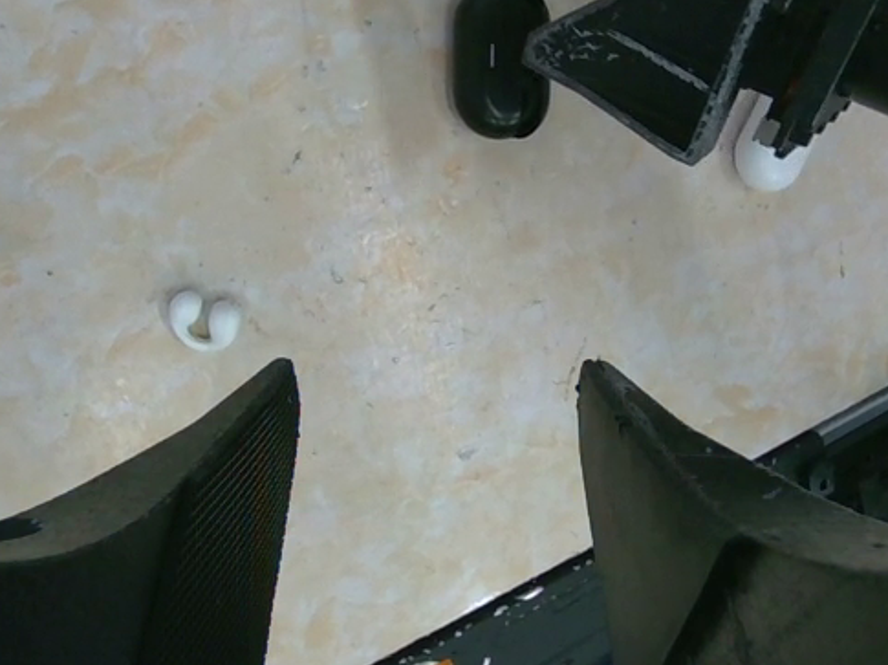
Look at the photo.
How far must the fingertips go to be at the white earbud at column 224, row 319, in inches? The gap is 7.1 inches.
